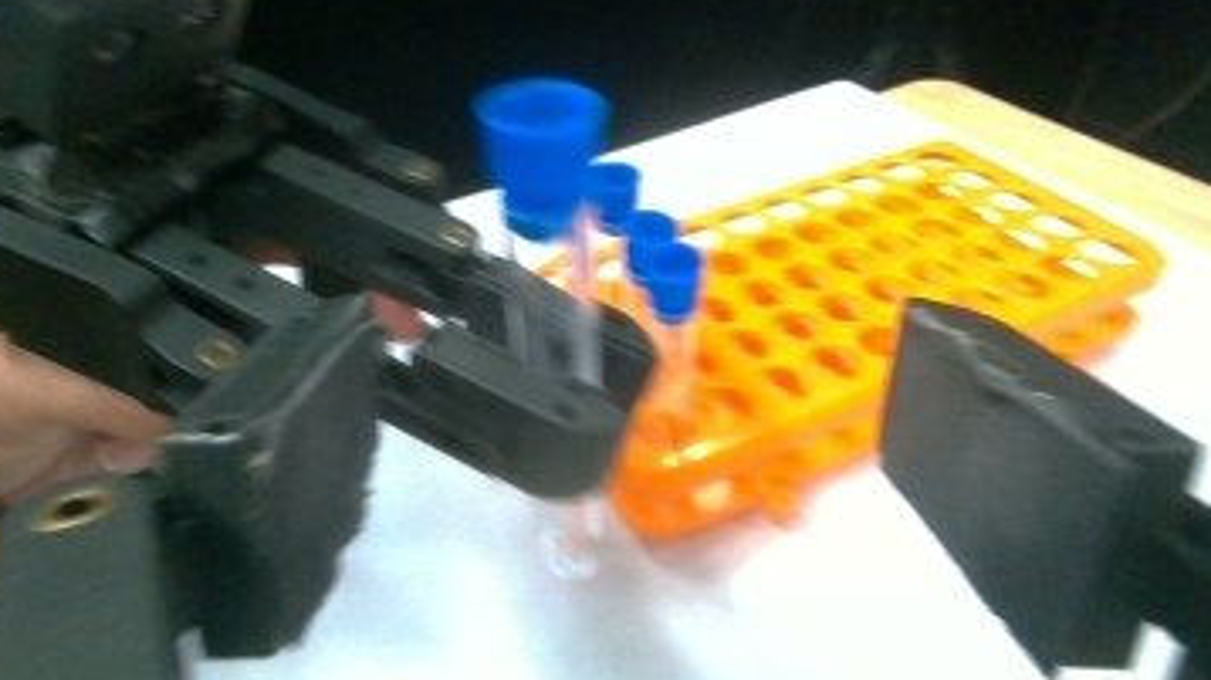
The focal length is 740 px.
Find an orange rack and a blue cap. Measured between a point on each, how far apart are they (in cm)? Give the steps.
Orange rack: at (925, 224), depth ≈ 32.1 cm
Blue cap: at (539, 113), depth ≈ 11.4 cm
Gap across the image ≈ 16.4 cm
Depth gap = 32.1 − 11.4 = 20.7 cm
Distance = √(gap across the image² + depth gap²) = √(16.4² + 20.7²) = 26.4 cm
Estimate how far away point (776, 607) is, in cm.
24.3
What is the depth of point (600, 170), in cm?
23.0
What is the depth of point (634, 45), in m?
1.223
